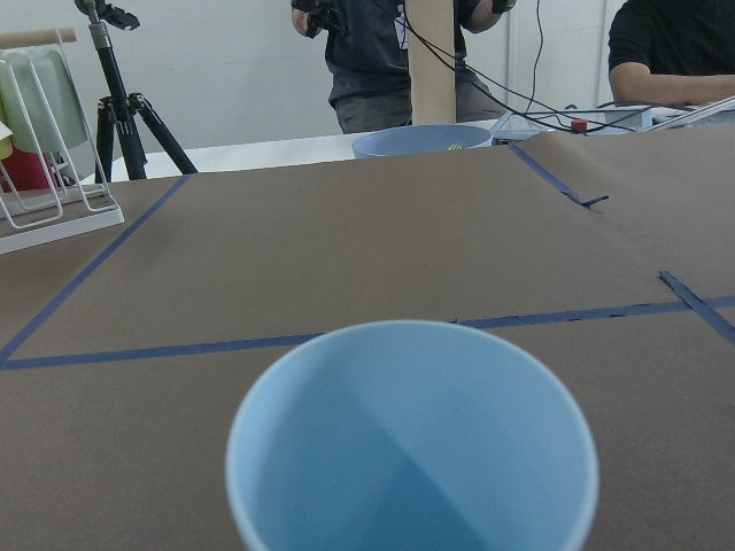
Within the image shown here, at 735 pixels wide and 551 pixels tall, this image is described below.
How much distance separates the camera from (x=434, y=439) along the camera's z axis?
173 mm

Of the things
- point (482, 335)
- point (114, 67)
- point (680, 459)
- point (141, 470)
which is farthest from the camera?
point (114, 67)

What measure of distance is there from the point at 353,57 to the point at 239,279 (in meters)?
1.322

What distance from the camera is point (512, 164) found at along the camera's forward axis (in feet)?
1.895

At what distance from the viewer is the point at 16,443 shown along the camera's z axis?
0.247m

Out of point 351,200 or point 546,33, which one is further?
point 546,33

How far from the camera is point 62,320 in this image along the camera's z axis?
0.351m

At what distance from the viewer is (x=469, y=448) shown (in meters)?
0.168

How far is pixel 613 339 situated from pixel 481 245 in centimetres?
14.0

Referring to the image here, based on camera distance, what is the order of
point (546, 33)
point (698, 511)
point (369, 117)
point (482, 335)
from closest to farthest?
point (482, 335) → point (698, 511) → point (369, 117) → point (546, 33)

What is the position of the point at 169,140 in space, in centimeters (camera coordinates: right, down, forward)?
(-30.9, -21.5, 83.2)

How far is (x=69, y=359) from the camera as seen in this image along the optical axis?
308mm

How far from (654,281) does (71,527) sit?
1.075 ft

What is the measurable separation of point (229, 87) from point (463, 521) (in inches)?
98.05

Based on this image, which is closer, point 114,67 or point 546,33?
point 114,67

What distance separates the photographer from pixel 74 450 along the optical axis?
24.0 cm

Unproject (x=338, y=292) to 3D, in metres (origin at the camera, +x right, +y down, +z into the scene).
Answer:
(-0.020, 0.009, 0.352)

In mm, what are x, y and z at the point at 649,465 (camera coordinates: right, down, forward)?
(108, 72, 204)

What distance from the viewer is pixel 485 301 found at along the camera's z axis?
0.324m

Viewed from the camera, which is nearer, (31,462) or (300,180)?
(31,462)

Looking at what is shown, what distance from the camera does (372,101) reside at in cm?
152.5

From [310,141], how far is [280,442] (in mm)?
1187

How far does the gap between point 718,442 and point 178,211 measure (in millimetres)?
480
